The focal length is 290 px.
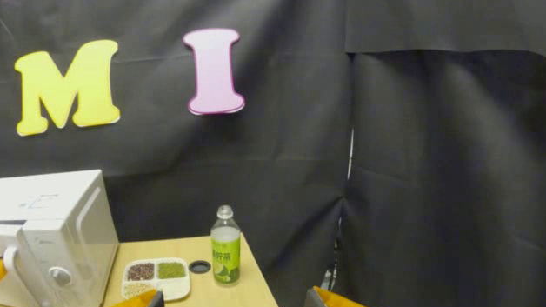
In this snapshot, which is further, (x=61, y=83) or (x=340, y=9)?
(x=340, y=9)

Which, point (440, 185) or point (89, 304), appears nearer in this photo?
point (89, 304)

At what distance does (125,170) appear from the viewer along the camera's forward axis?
782 mm

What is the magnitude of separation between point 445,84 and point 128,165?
0.937m

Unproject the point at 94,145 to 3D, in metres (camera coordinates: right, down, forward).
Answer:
(-0.547, -0.043, 0.740)

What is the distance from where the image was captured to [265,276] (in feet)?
3.382

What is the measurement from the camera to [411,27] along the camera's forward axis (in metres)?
0.621

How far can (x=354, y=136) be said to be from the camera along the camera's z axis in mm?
955

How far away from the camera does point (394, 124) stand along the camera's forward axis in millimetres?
775

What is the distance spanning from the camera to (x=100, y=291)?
0.446 meters

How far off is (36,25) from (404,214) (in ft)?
4.420

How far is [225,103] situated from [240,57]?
0.563 feet

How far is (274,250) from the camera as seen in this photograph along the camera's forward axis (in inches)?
39.27

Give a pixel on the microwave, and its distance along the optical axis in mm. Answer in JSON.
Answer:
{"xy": [41, 233], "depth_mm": 324}

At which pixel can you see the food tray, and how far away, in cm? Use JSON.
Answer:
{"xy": [157, 277], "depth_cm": 56.3}

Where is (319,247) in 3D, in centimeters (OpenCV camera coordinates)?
(20.3, 42.9, 108.2)

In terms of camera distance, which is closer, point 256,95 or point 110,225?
point 110,225

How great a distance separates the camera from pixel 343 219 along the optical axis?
1.046 m

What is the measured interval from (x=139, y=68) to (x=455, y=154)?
0.914 metres

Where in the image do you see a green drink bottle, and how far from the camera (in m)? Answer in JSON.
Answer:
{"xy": [225, 246], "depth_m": 0.538}
